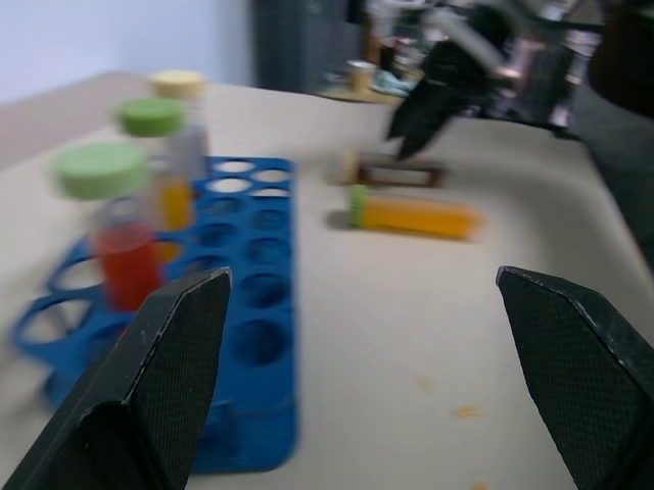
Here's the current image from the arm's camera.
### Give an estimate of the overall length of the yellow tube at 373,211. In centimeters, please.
10.7cm

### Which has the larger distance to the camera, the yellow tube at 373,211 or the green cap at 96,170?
The yellow tube

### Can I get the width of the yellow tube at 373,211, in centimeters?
3.0cm

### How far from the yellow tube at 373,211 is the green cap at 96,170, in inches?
8.6in

